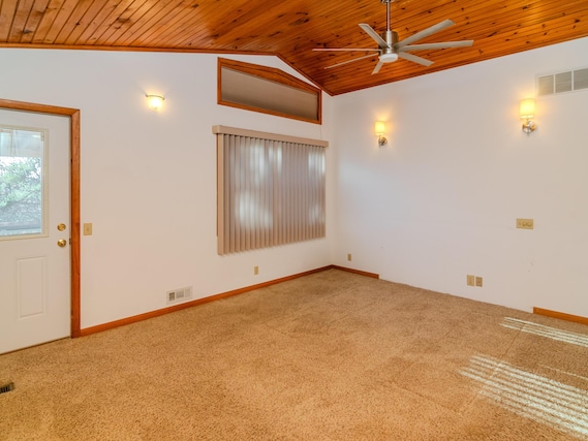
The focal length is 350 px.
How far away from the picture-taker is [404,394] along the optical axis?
238 centimetres

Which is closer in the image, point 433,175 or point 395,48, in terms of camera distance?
point 395,48

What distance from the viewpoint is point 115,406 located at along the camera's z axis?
230cm

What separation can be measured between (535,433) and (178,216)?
3.69m

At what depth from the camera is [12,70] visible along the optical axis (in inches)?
118

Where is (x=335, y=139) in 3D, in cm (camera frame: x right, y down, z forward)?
(71, -137, 590)

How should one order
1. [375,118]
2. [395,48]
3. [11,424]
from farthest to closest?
[375,118]
[395,48]
[11,424]

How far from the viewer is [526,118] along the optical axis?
3818 millimetres

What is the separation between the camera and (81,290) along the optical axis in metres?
3.41

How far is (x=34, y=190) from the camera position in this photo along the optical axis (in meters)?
3.18

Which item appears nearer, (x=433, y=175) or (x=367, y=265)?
(x=433, y=175)

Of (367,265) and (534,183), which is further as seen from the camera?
(367,265)

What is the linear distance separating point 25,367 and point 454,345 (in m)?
3.61

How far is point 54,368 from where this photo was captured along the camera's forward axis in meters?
2.81

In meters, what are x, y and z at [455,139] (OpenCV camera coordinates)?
(2.10, -1.05, 4.47)

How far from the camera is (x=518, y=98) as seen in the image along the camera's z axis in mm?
3927

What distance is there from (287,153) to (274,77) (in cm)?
110

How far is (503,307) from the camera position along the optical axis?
4.08m

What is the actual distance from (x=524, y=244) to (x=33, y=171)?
16.7ft

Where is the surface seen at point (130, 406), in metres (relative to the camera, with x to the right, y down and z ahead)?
(-1.06, 1.21, 2.30)

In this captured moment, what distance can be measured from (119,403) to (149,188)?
2.20m

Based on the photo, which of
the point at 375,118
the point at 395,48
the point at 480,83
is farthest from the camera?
the point at 375,118

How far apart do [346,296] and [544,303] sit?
2242 mm
